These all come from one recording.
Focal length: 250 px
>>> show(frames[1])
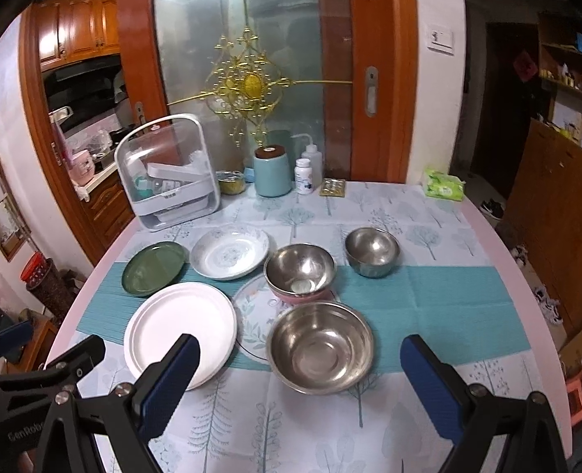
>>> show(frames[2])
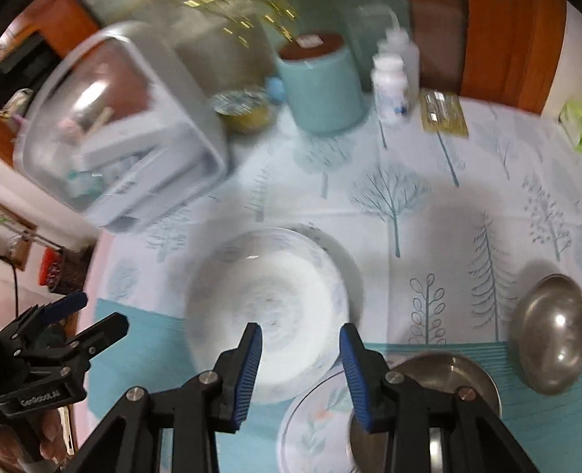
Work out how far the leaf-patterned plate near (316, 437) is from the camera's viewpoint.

18.3 cm.

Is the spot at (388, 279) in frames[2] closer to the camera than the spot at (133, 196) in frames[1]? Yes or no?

Yes.

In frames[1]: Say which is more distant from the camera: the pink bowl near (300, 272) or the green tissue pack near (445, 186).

The green tissue pack.

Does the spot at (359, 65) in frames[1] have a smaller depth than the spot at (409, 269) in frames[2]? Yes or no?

No.

